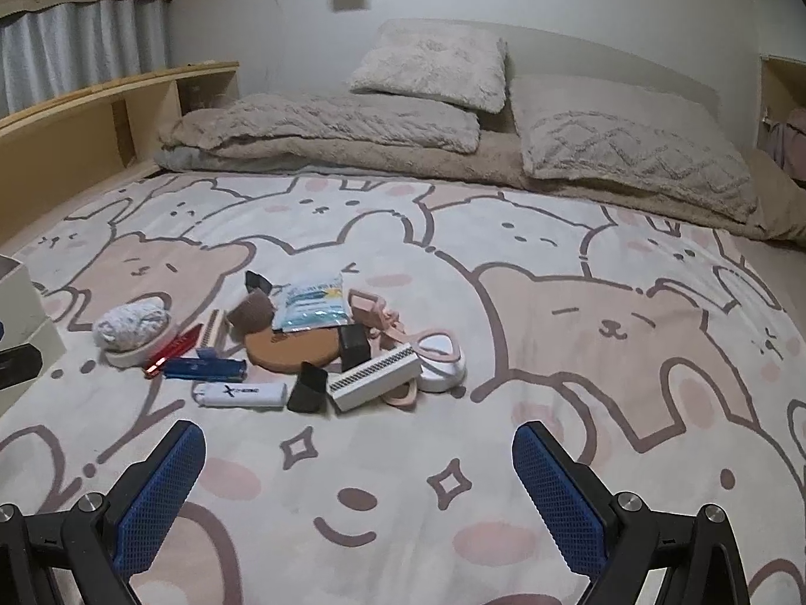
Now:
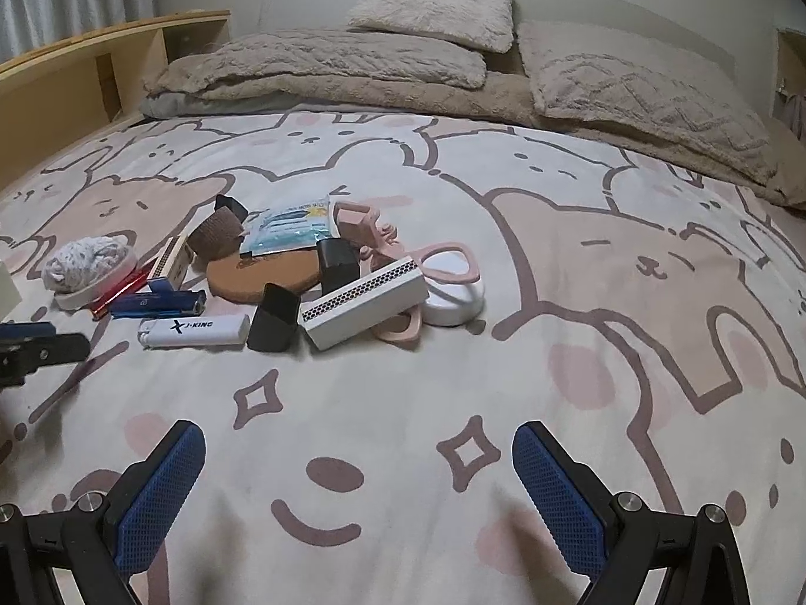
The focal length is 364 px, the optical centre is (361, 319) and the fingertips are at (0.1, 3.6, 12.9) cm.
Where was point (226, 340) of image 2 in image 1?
[270, 403]
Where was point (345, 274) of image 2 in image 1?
[359, 354]
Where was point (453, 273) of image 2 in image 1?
[442, 352]
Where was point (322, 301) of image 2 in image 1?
[344, 376]
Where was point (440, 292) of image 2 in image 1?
[432, 367]
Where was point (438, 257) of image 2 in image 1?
[430, 339]
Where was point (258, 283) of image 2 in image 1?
[292, 358]
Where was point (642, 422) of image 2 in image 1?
[585, 461]
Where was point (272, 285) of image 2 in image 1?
[306, 363]
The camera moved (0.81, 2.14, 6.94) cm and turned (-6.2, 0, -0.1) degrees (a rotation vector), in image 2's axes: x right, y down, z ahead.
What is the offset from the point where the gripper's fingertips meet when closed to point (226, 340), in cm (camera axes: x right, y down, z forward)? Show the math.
Same point in image 1: (270, 403)
Lens distortion: small
Without the rotation = (270, 403) rotated by (6.2, 0, 0.1) degrees = (272, 362)
Parallax in x = 272 − 226 = 46 px
Pixels from centre = 272 − 361 = -89 px
Depth = (focal length × move right − pixels from centre × move ahead) / parallax = (364 × 0.81 − (-89) × 6.94) / 46 = (294.84 − (-617.66)) / 46 = 912.5 / 46 = 19.8 cm
Right of the camera ≈ -7.8 cm
Down from the camera ≈ 1.2 cm
Offset = (right, down, depth) − fingertips = (-7.8, 1.2, 19.8) − (0.1, 3.6, 12.9) = (-7.9, -2.4, 6.9) cm
If I closed now, would that point be between the fingertips? no
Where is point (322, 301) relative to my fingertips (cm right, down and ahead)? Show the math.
Same point in image 1: (344, 376)
Lens distortion: small
Without the rotation = (344, 376) rotated by (6.2, 0, 0.1) degrees = (344, 336)
Parallax in y = 336 − 301 = 35 px
Pixels from centre = 336 − 319 = 17 px
Depth = (focal length × move down − pixels from centre × move ahead) / parallax = (364 × 2.14 − 17 × 6.94) / 35 = (778.96 − 117.98) / 35 = 660.98 / 35 = 18.9 cm
Right of the camera = (x − centre x) × depth / focal length = (322 − 361) × 18.9 / 364 = -2.0 cm
Down from the camera = (y − centre y) × depth / focal length = (301 − 319) × 18.9 / 364 = -0.9 cm
Offset = (right, down, depth) − fingertips = (-2.0, -0.9, 18.9) − (0.1, 3.6, 12.9) = (-2.1, -4.5, 6.0) cm
If I closed now, would that point be between the fingertips? no
